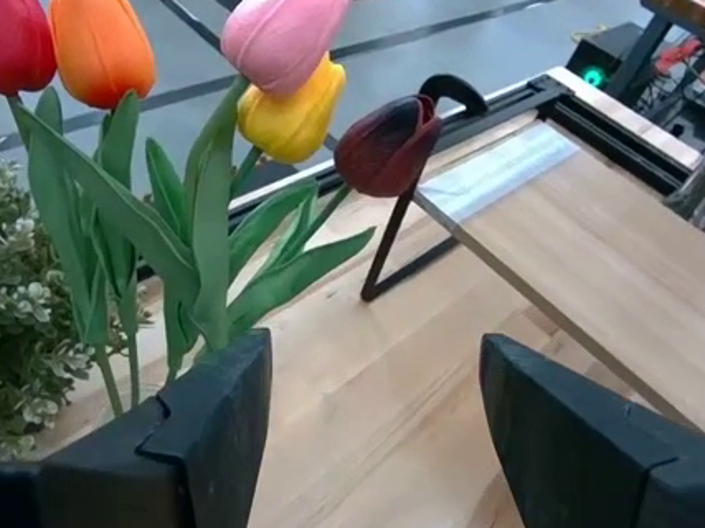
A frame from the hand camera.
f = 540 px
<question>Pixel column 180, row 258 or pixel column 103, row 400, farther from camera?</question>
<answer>Seen from the camera, of pixel column 180, row 258 and pixel column 103, row 400 the further one is pixel column 103, row 400.</answer>
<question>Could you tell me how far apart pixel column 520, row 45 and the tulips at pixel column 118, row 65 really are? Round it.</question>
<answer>Measured in 3D, the distance from pixel column 520, row 45 to the tulips at pixel column 118, row 65 is 131 inches.</answer>
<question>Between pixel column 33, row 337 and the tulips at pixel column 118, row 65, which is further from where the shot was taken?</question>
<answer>Comparing the tulips at pixel column 118, row 65 with pixel column 33, row 337, the object at greater depth is pixel column 33, row 337.</answer>
